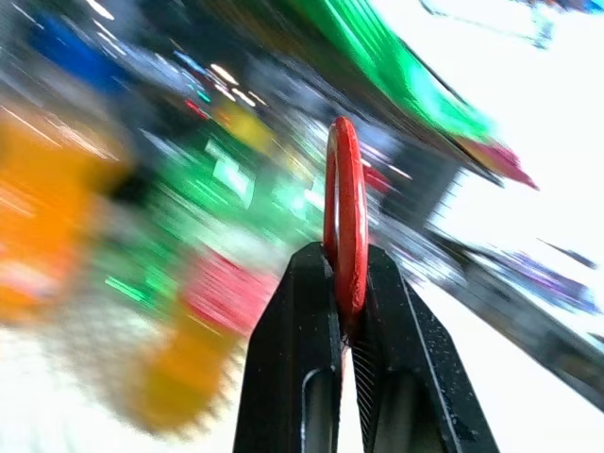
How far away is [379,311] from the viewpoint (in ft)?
0.215

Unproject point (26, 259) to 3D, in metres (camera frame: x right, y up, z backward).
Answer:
(-0.134, -0.015, -0.179)

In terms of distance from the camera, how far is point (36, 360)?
0.637ft

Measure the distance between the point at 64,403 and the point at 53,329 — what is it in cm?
5.0

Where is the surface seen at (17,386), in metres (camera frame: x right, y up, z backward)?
(-0.139, -0.077, -0.178)

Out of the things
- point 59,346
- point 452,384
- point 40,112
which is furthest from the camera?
point 59,346

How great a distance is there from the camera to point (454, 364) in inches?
2.44

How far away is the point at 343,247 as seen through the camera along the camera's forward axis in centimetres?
6.8

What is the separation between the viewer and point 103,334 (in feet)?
0.751

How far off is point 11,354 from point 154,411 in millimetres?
79

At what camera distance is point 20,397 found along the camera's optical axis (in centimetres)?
17.4

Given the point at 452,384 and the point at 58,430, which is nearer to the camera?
the point at 452,384

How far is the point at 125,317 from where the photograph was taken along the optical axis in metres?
0.248

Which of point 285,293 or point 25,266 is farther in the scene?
point 25,266

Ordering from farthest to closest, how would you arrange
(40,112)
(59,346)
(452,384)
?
(59,346) → (40,112) → (452,384)

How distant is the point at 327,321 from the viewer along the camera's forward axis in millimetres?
63

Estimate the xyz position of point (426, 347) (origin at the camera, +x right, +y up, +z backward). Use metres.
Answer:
(0.020, -0.020, -0.062)

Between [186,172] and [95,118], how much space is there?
5.6cm

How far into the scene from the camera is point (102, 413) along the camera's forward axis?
18.7 centimetres

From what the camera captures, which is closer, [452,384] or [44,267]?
[452,384]
